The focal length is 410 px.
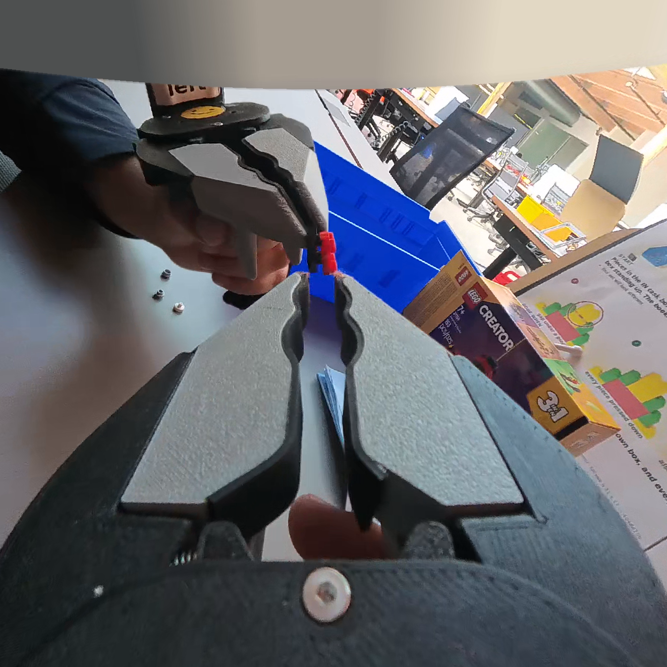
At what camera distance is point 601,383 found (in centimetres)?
36.9

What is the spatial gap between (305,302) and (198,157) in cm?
11.0

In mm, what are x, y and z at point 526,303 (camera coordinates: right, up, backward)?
(207, 35, -441)

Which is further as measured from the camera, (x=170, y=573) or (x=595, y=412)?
(x=595, y=412)

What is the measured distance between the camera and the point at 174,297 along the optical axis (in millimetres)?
339

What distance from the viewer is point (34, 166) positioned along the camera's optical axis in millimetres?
328

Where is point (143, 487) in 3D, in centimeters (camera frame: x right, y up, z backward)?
(-3.1, -2.5, -6.7)

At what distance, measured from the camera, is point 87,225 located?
1.099ft

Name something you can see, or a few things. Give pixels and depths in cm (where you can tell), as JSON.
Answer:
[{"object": "purple-and-yellow cardboard set box", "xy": [515, 360], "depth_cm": 32.5}, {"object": "blue plastic bin", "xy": [378, 235]}, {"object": "small red studded brick assembly", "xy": [328, 253], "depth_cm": 15.0}]

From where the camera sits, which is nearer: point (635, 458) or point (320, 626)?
point (320, 626)

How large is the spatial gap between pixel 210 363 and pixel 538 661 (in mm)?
74

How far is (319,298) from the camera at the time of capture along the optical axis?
18.49 inches

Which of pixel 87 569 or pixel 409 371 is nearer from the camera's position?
pixel 87 569

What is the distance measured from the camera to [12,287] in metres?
0.26

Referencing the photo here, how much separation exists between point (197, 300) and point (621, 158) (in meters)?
2.14

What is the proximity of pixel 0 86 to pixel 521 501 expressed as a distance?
42.1 centimetres

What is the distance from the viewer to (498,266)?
2.65m

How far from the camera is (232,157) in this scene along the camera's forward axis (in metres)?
0.19
